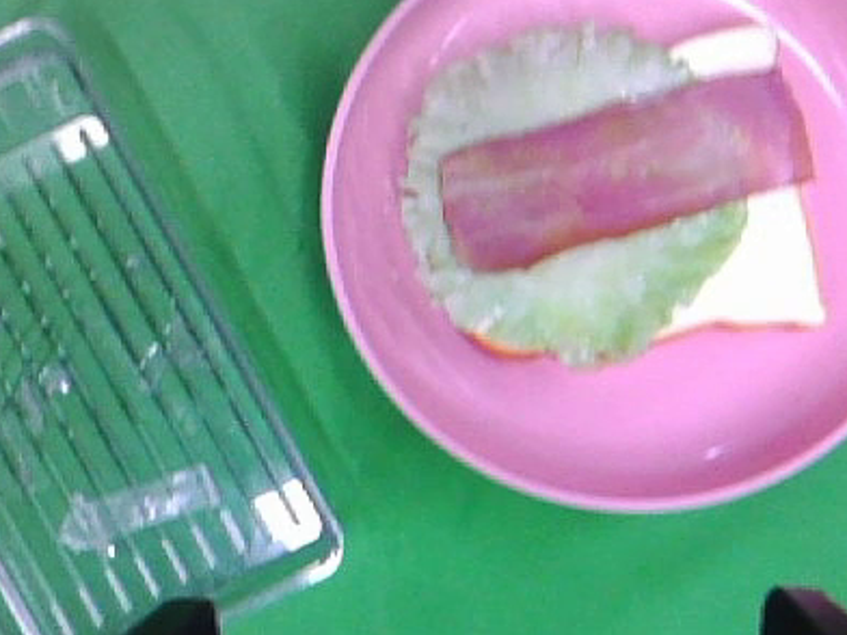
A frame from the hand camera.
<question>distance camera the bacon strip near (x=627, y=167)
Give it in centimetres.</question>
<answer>35.6 cm.</answer>
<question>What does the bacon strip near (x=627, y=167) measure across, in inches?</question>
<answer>1.6 in.</answer>
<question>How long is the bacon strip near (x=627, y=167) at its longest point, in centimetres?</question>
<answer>12.5 cm.</answer>
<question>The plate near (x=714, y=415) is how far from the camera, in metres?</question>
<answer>0.383 m.</answer>
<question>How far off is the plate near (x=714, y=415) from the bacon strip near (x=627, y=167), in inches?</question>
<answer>3.7 in.</answer>
